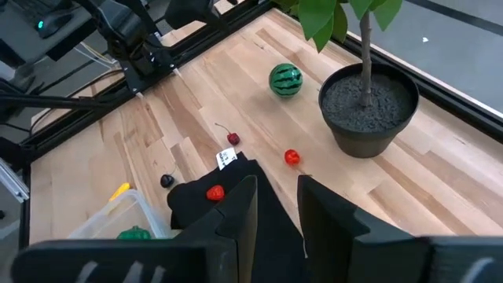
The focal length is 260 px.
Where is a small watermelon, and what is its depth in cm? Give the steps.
Position in the image: (285, 77)
Opposite edges: (269, 80), (302, 80)
Size in the image = 302 - 269 = 33 px
True size ≈ 6.0 cm
Depth = focal length × true size / size in the image = 260 × 6.0 / 33 = 47.3 cm
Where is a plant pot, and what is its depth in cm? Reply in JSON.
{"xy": [364, 145], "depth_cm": 33.8}
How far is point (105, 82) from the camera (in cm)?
70.1
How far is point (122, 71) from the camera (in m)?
0.654
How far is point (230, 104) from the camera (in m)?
0.530
